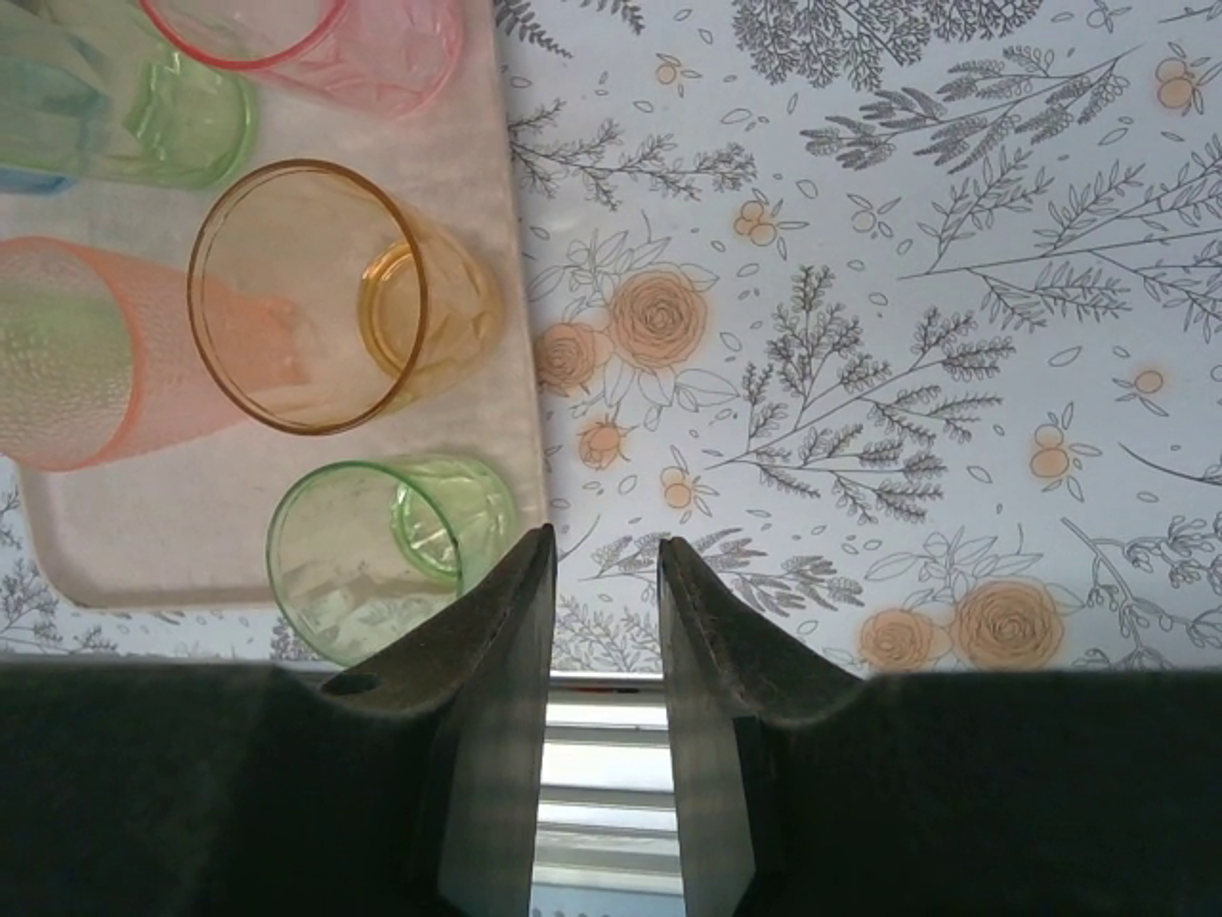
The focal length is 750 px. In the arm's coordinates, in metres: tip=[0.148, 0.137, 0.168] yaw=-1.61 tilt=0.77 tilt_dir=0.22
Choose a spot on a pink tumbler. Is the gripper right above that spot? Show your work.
Pink tumbler: pixel (375, 56)
Where the gripper would land: (708, 452)
Error right in the image ≈ -0.102 m
Error up in the image ≈ 0.135 m
Image right, in the arm's axes = (cos(yaw), sin(yaw)) = (cos(-1.61), sin(-1.61)) = (-0.039, -0.999)
Image up, in the arm's axes = (-sin(yaw), cos(yaw)) = (0.999, -0.039)
Move = error right × image right + error up × image up = -0.102 × (-0.039, -0.999) + 0.135 × (0.999, -0.039) = (0.139, 0.097) m
Target = tip + move = (0.148, 0.137) + (0.139, 0.097) = (0.287, 0.234) m
Distance to move = √(0.139² + 0.097²) = 0.169 m
Lined up (within 0.02 m)? 0.169 ≥ 0.02, so no
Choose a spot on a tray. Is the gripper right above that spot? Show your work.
Tray: pixel (163, 530)
Where the gripper would land: (708, 452)
Error right in the image ≈ -0.261 m
Error up in the image ≈ -0.045 m
Image right, in the arm's axes = (cos(yaw), sin(yaw)) = (cos(-1.61), sin(-1.61)) = (-0.039, -0.999)
Image up, in the arm's axes = (-sin(yaw), cos(yaw)) = (0.999, -0.039)
Move = error right × image right + error up × image up = -0.261 × (-0.039, -0.999) + (-0.045) × (0.999, -0.039) = (-0.035, 0.262) m
Target = tip + move = (0.148, 0.137) + (-0.035, 0.262) = (0.113, 0.399) m
Distance to move = √((-0.035)² + 0.262²) = 0.264 m
Lined up (within 0.02 m)? 0.264 ≥ 0.02, so no
